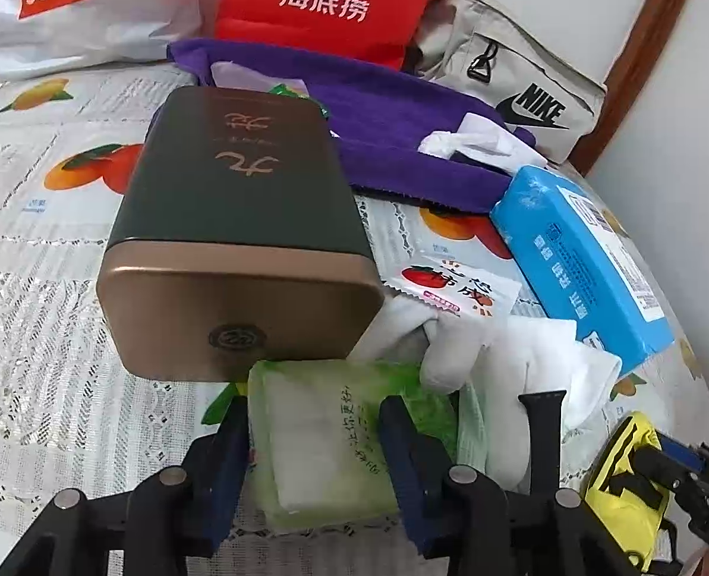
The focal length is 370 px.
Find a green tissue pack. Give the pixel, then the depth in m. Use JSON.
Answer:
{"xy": [311, 412], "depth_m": 0.104}

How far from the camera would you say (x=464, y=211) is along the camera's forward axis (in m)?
0.264

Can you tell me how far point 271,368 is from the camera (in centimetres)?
11.2

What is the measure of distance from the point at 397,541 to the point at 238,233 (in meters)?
0.117

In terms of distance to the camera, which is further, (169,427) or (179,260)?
(169,427)

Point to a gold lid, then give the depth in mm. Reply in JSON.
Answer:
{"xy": [238, 307], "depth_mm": 94}

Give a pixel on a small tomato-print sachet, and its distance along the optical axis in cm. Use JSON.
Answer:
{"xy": [453, 288], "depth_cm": 17.1}

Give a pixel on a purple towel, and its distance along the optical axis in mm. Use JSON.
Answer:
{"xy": [412, 139], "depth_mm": 312}

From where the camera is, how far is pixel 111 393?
105 mm

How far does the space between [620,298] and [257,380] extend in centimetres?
20.1

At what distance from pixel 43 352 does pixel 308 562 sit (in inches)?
4.94

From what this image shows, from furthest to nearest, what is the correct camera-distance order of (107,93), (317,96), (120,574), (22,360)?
(317,96), (107,93), (22,360), (120,574)

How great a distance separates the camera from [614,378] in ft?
0.455

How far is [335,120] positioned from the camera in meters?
0.284

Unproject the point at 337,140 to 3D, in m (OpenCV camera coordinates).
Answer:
(-0.008, -0.083, 0.194)

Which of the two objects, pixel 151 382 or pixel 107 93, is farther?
pixel 107 93

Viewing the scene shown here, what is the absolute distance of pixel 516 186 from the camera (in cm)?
24.0

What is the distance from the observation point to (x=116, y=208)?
15.6 centimetres

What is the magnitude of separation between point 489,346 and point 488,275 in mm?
60

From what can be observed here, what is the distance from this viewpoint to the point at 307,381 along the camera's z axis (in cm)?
11.2

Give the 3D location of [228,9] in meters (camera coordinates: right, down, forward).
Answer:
(-0.127, -0.314, 0.299)
